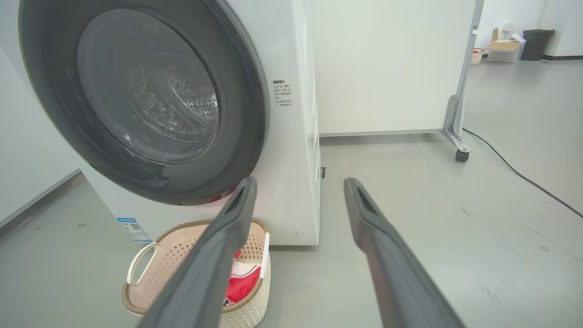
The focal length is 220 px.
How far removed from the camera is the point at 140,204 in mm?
550

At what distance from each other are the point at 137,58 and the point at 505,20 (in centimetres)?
313.5

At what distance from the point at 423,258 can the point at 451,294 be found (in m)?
0.093

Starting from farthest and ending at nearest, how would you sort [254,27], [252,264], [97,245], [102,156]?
[97,245] → [252,264] → [102,156] → [254,27]

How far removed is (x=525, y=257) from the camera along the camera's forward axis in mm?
490

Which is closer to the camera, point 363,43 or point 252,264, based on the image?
point 252,264

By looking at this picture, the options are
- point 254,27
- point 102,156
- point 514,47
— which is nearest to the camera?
point 254,27

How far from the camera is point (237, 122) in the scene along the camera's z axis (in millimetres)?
370

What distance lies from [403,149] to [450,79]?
31.2 centimetres

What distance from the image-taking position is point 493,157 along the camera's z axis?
0.833 meters

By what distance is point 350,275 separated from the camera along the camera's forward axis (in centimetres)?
51.4

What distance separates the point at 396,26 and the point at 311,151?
62.3 centimetres

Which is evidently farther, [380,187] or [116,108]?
[380,187]

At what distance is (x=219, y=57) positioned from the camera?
321 mm

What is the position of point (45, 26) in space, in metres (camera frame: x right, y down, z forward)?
(-0.386, -0.217, 0.325)

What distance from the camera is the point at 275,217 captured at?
1.714 feet

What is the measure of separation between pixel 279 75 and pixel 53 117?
0.438 m

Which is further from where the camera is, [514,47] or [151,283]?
[514,47]

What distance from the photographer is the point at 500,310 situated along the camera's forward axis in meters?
0.410

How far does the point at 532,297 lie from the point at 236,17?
29.56 inches

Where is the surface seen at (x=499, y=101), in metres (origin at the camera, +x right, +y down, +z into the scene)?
(1.250, -0.366, 1.270)

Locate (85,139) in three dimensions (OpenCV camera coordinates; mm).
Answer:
(-414, -49, 440)

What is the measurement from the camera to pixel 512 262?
48.6 centimetres
